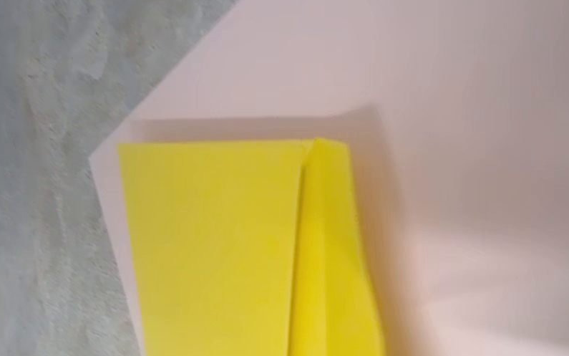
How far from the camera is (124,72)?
240 millimetres

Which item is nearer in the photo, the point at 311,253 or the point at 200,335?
the point at 311,253

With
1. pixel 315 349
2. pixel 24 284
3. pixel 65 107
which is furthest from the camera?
pixel 24 284

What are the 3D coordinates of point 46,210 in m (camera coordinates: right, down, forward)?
(-0.150, 0.021, 0.312)

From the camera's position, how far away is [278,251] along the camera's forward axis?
0.508ft

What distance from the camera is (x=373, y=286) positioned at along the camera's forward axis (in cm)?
15.2

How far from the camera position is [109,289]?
0.269 metres

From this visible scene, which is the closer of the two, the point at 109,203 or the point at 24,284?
the point at 109,203

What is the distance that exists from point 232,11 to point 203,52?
20 millimetres

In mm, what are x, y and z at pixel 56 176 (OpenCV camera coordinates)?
(-135, 2, 298)

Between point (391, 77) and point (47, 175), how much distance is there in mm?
237

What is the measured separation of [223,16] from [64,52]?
0.407 ft

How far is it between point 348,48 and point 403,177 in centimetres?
4.0

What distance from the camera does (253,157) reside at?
0.533 feet

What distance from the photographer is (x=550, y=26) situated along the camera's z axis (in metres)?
0.119

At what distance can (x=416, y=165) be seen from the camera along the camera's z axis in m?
0.141

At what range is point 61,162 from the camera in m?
0.291
